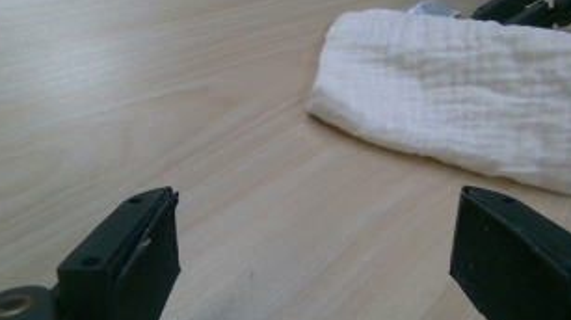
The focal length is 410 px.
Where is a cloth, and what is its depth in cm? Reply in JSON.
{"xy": [478, 93], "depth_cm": 22.5}
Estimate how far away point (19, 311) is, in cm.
6.2
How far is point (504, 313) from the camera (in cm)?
8.1
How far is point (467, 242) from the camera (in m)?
0.092
